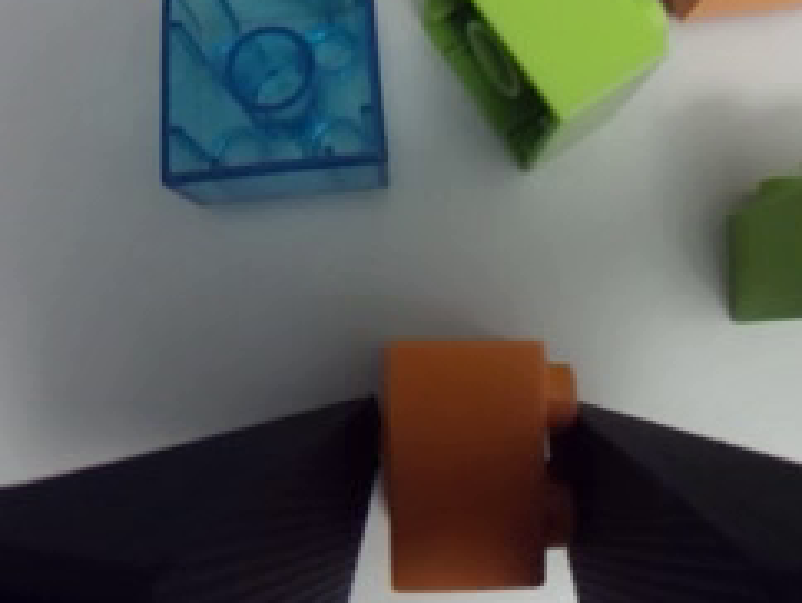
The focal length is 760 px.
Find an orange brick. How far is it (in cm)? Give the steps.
Location: (468, 448)
Opposite edges: (386, 467), (551, 467)
Size in the image = 551 − 386 = 165 px
True size ≈ 2.0 cm
Distance from the camera = focal length × true size / size in the image = 760 × 2.0 / 165 = 9.2 cm
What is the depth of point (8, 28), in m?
0.12
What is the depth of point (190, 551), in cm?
4.4
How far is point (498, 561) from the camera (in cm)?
8.7
